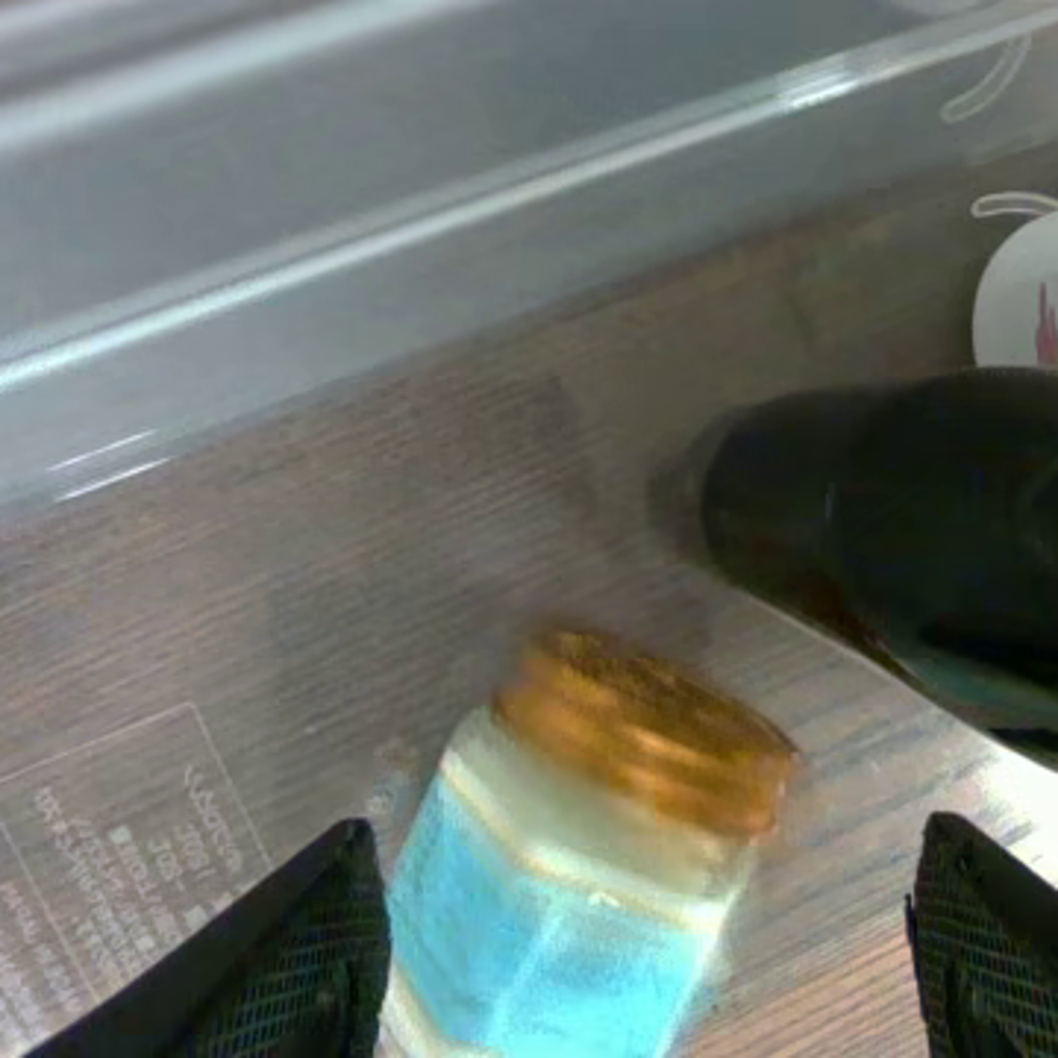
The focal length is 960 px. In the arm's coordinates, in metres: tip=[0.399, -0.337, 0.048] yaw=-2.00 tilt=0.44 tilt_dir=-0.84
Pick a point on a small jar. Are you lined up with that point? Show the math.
Small jar: at (601, 809)
Spot straight below the gripper: (609, 777)
Offset right in the picture ≈ -0.001 m
Offset up in the picture ≈ -0.004 m
Picture right, in the arm's axes = (cos(yaw), sin(yaw)) = (cos(-2.00), sin(-2.00)) = (-0.416, -0.909)
Picture up, in the arm's axes = (-sin(yaw), cos(yaw)) = (0.909, -0.416)
Move = offset right * picture right + offset up * picture up = -0.001 * (-0.416, -0.909) + (-0.004) * (0.909, -0.416) = (-0.003, 0.003) m
New position = tip + move = (0.399, -0.337) + (-0.003, 0.003) = (0.396, -0.334) m
Length of the move = sqrt((-0.003)^2 + 0.003^2) = 0.004 m
Lined up (within 0.02 m)? 0.004 < 0.02, so yes
